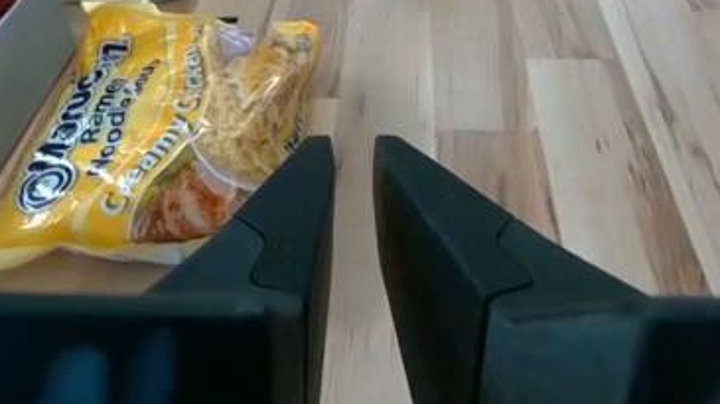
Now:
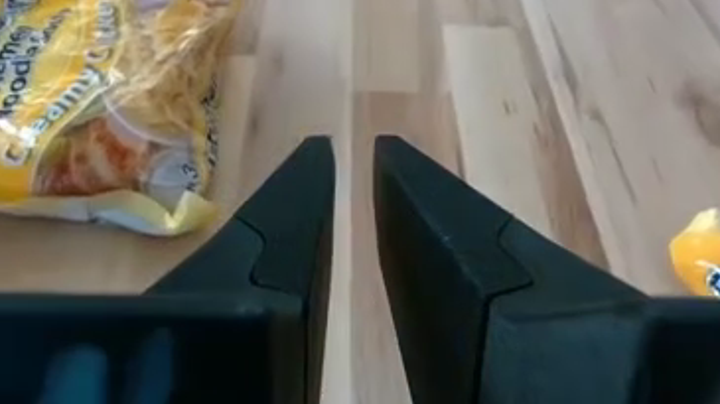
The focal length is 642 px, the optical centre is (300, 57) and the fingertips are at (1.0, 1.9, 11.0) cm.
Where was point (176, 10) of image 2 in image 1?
[259, 58]
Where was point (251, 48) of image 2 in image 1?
[333, 90]
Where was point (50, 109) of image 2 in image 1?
[144, 158]
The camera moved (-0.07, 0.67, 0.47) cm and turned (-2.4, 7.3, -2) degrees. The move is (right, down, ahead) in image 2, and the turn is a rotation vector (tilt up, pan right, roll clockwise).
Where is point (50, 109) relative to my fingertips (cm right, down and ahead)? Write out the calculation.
Match in image 1: (144, 158)
Lens distortion: small
Corrected for the turn = (144, 158) rotated by (2.4, -7.3, 2) degrees = (52, 127)
Disparity in y = 127 − 109 = 18 px
Pixels from centre = 127 − 57 = 70 px
Depth = (focal length × move down − pixels from centre × move ahead) / disparity = (642 × 0.67 − 70 × 0.47) / 18 = (430.14 − 32.9) / 18 = 397.24 / 18 = 22.1 cm
Right of the camera = (x − centre x) × depth / focal length = (50 − 300) × 22.1 / 642 = -8.6 cm
Down from the camera = (y − centre y) × depth / focal length = (109 − 57) × 22.1 / 642 = 1.8 cm
Offset = (right, down, depth) − fingertips = (-8.6, 1.8, 22.1) − (1.0, 1.9, 11.0) = (-9.6, -0.1, 11.1) cm
If I closed now, would that point be between the fingertips? no
